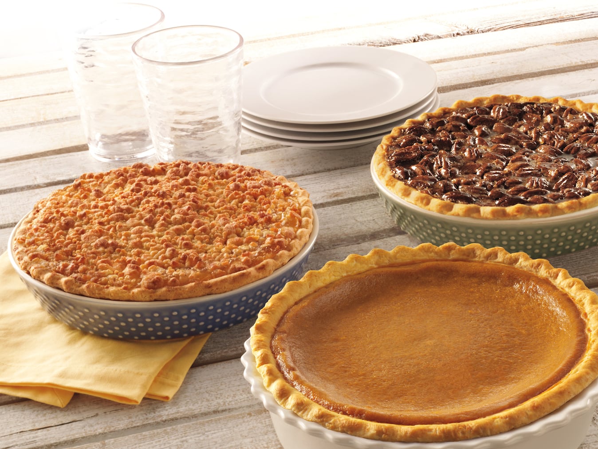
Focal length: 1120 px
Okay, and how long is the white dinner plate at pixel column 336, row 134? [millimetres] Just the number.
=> 203
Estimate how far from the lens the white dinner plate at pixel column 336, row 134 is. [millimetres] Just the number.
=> 1162
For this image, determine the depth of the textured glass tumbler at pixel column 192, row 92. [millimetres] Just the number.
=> 1089
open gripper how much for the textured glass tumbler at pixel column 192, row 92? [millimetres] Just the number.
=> 97
